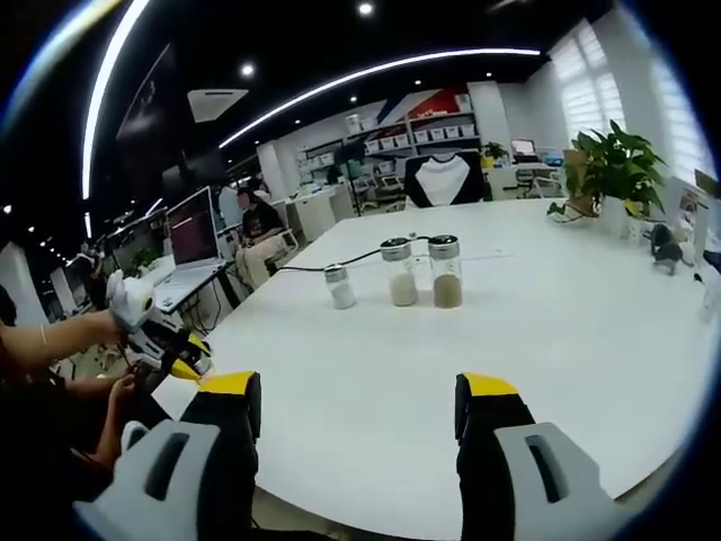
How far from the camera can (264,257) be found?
203.4cm

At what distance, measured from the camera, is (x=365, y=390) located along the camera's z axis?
295 mm

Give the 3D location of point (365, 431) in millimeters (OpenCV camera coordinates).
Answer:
(9, 195, 236)

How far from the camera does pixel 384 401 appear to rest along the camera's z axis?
0.270 m

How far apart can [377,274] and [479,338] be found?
33.1cm

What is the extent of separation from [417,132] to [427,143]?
13.07 inches

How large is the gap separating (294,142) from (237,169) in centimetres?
172.2

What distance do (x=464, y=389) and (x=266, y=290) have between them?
27.24 inches

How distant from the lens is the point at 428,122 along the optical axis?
13.722 ft

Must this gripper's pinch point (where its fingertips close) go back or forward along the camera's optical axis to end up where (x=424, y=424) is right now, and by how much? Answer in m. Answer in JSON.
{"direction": "forward", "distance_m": 0.097}

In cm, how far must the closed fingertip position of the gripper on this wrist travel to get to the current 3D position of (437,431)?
17.3

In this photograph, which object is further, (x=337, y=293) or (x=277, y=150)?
(x=277, y=150)

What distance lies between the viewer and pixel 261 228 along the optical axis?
229.2 cm

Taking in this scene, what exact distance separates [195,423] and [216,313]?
238.2 cm

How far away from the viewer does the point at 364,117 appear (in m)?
4.667

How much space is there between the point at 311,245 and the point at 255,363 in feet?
2.198

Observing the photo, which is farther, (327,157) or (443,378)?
(327,157)

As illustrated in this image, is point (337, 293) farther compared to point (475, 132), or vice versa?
point (475, 132)

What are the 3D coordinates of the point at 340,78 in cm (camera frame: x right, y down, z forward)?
(-29.3, -324.4, 305.8)

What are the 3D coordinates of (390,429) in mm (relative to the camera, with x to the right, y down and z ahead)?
(38, 190, 230)

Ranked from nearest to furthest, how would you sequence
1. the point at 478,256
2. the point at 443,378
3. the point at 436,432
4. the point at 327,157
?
the point at 436,432, the point at 443,378, the point at 478,256, the point at 327,157

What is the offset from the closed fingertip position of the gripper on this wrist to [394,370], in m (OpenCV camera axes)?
(0.042, 0.091, 0.189)

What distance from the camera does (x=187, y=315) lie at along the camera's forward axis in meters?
1.840

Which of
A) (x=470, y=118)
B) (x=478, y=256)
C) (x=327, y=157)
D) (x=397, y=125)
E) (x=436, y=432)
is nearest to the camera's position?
(x=436, y=432)

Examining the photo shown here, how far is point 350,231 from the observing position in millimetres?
1050

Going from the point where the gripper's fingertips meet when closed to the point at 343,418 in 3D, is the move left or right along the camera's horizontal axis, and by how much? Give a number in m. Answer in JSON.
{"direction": "left", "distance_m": 0.030}

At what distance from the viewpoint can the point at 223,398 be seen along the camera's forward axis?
0.254 feet
